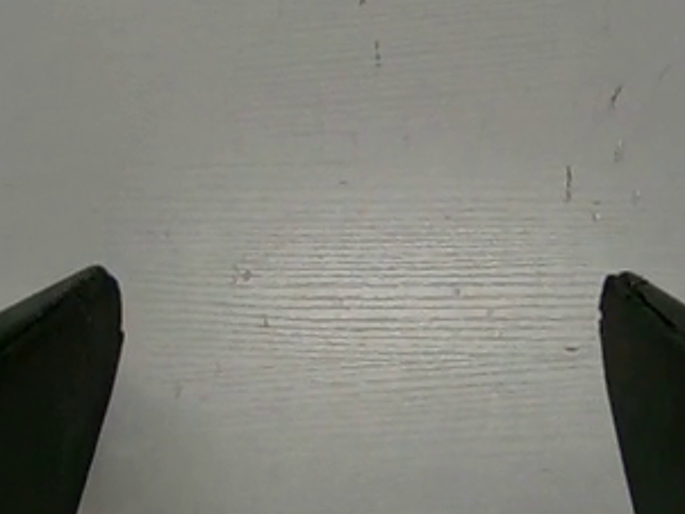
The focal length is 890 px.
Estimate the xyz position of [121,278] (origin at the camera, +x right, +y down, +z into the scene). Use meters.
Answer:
(-0.097, 0.009, 0.402)

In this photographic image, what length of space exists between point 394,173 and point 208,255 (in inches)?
3.51

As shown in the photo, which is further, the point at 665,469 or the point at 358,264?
the point at 358,264

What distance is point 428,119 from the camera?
0.388m

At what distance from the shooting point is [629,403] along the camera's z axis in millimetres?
131

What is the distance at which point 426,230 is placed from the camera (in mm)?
378

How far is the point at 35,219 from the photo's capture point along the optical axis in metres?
0.417

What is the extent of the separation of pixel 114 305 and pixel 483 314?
235 millimetres

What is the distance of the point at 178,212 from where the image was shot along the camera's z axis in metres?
0.403

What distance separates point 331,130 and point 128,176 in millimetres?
96

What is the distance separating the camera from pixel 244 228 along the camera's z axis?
39.5cm

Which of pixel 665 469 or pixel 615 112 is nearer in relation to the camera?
pixel 665 469

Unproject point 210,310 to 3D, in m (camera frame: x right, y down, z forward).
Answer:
(-0.056, 0.022, 0.391)

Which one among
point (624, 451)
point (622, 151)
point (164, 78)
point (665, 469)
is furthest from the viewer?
point (164, 78)

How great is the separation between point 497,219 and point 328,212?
0.239ft

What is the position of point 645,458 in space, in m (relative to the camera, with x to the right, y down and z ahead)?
(0.042, 0.028, 0.124)

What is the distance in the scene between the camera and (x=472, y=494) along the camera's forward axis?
1.158 ft

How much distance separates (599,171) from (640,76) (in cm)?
4.7

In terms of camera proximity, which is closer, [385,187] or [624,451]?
[624,451]

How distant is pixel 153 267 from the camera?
1.312ft

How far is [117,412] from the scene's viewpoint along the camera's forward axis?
0.390 meters

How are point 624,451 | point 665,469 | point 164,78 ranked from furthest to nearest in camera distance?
1. point 164,78
2. point 624,451
3. point 665,469

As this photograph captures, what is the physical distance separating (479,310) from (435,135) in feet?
0.259
